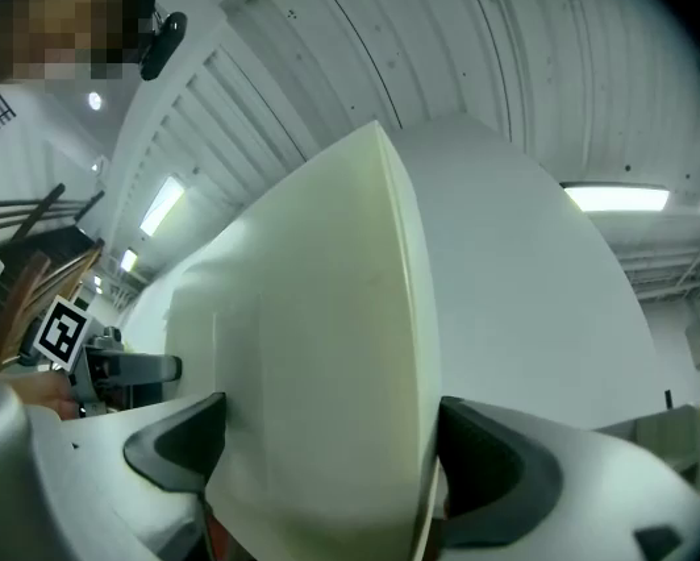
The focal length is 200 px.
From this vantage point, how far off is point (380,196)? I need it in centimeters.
9 centimeters
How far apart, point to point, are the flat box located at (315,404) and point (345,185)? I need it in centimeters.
11 centimeters
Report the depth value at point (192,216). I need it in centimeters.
179 centimeters
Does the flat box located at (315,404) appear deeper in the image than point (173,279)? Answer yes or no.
no
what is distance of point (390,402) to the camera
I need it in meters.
0.06 meters
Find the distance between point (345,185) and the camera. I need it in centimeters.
10 centimeters
